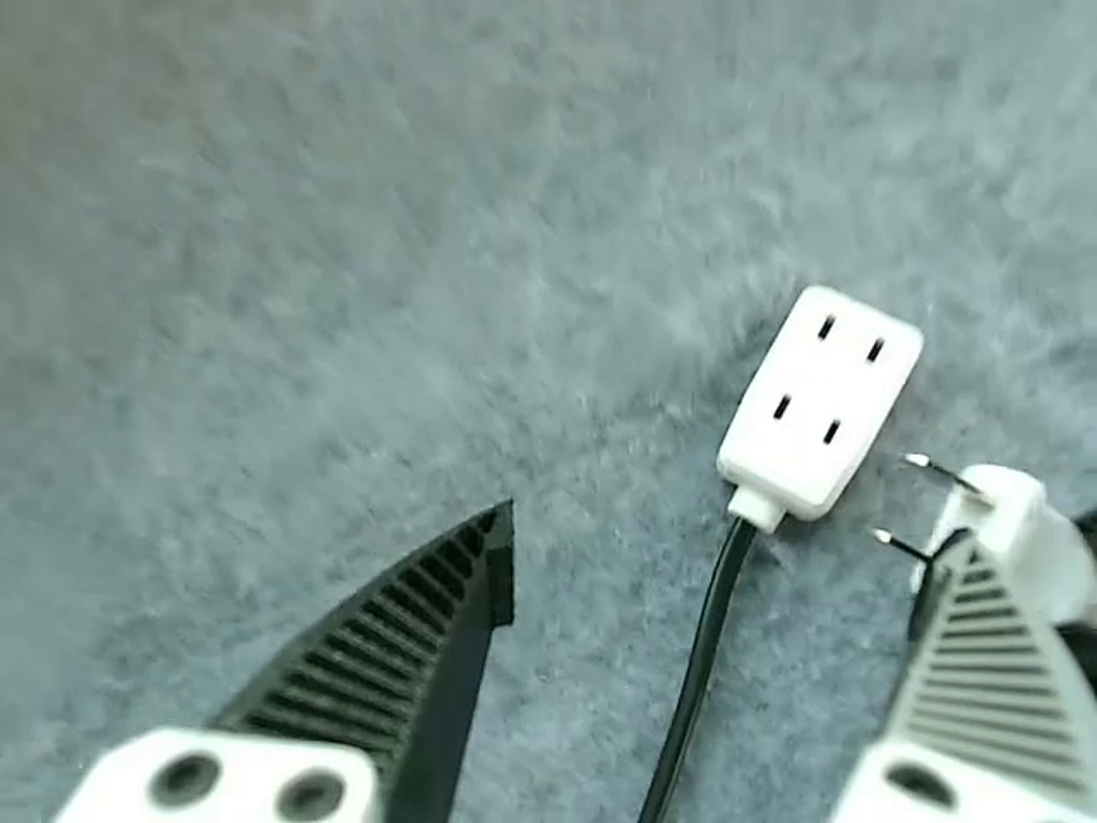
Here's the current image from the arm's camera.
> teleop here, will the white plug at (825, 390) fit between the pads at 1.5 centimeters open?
No.
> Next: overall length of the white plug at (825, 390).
5.6 centimeters.
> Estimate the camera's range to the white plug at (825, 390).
17.7 centimeters.
